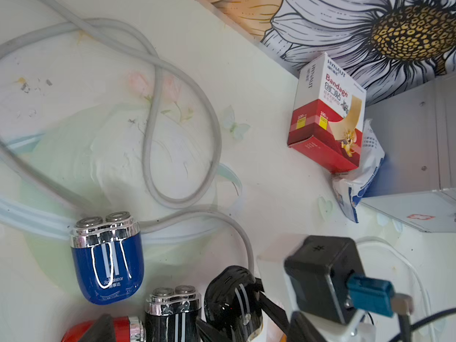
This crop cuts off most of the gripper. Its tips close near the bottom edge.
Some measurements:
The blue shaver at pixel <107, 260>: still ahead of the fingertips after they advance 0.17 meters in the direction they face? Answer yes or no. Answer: no
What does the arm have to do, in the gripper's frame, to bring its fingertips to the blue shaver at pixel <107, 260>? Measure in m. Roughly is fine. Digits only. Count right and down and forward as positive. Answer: [-0.08, 0.05, 0.09]
